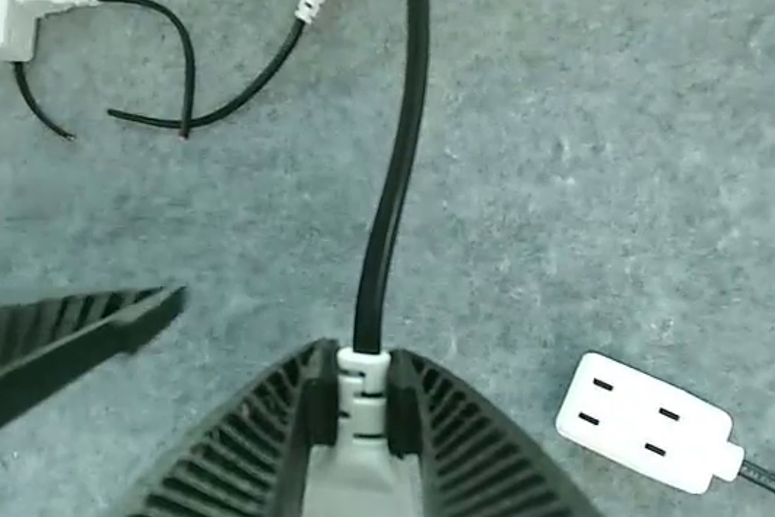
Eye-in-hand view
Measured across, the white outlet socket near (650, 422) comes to 3.0 cm.
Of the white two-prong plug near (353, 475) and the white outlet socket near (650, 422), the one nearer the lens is the white two-prong plug.
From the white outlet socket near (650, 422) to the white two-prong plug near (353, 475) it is 12.3 cm.
